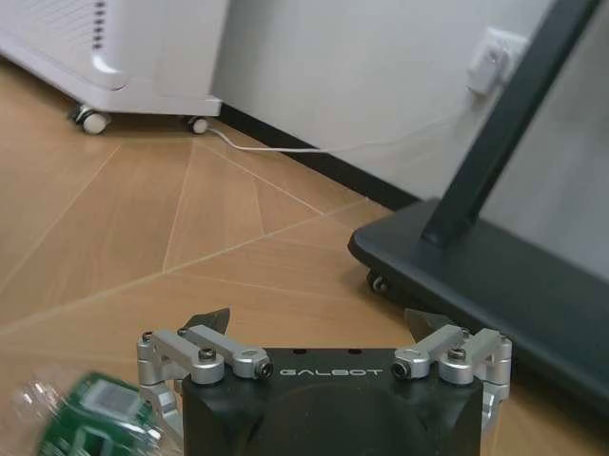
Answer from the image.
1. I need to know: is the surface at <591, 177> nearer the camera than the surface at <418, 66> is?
yes
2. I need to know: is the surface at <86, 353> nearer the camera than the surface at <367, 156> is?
yes
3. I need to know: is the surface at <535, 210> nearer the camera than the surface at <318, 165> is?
yes
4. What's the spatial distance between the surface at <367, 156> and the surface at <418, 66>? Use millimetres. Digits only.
221
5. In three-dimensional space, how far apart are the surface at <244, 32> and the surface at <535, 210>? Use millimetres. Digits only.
849
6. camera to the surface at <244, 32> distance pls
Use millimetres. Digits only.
1019
